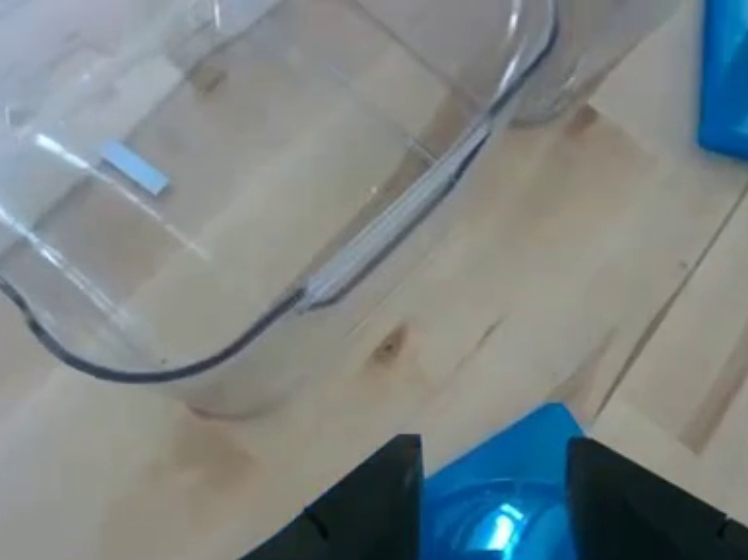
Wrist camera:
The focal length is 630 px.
### As viewed from the wrist camera, by how much is the blue case at (498,487) above or below the gripper's line (metres)?
down by 0.074 m

### How far ahead along the tool axis is the blue case at (498,487) from the TCP (metres)?
0.112 m

